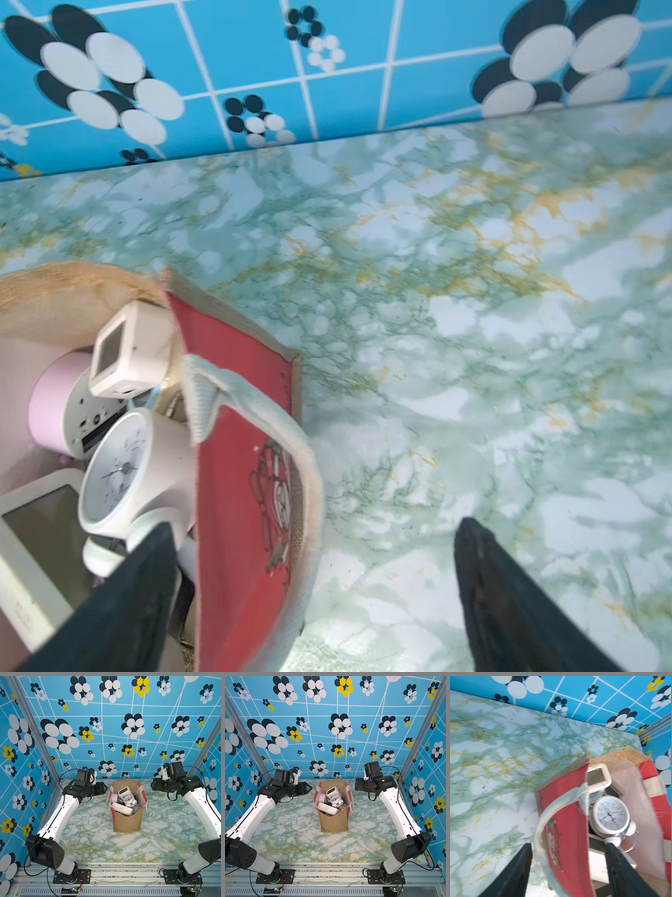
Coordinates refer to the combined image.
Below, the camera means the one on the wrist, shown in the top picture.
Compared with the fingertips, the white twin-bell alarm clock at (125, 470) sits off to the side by 11.2 centimeters to the left.
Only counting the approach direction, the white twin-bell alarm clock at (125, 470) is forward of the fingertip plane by 11.5 centimeters.
